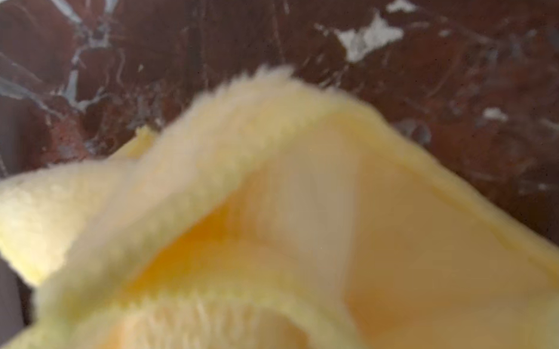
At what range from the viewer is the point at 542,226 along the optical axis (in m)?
0.099

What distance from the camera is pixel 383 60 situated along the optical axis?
9.3cm

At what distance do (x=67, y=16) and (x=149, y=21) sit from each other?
2.6 cm

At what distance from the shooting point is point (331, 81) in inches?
3.81

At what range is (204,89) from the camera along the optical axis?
10.5 centimetres

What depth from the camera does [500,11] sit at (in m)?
0.085

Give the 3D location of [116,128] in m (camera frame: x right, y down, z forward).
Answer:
(-0.050, -0.013, 0.116)

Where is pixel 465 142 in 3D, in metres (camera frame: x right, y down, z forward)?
(0.039, -0.006, 0.096)

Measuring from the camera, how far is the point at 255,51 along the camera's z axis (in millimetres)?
98

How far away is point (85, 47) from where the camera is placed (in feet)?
0.355

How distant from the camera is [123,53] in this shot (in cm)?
10.6

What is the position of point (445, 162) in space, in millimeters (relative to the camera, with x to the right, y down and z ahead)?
(36, -2, 98)

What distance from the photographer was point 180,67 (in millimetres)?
104
